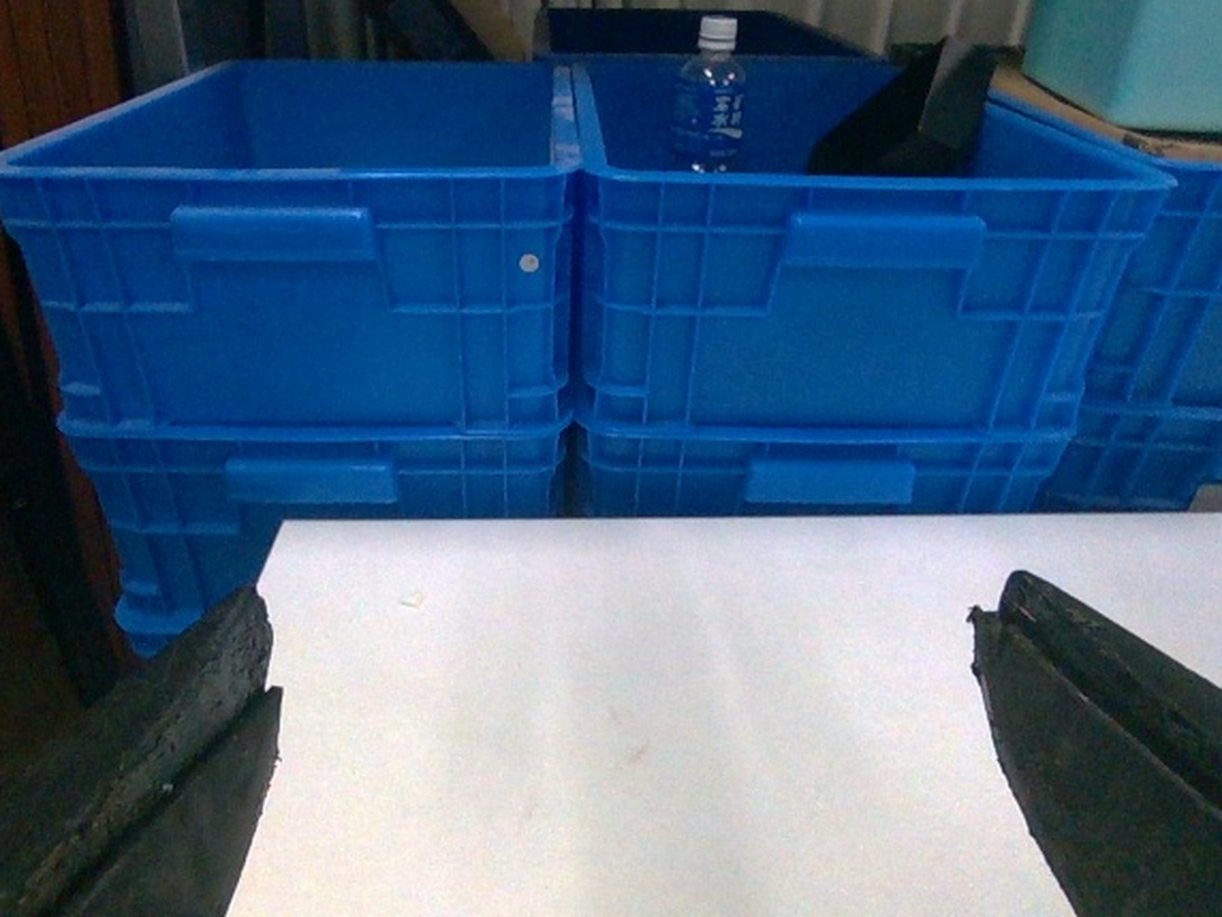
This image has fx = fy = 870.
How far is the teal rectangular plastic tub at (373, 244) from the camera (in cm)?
46.3
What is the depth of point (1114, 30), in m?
0.569
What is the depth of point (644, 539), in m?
0.512
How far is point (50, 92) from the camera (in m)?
0.787
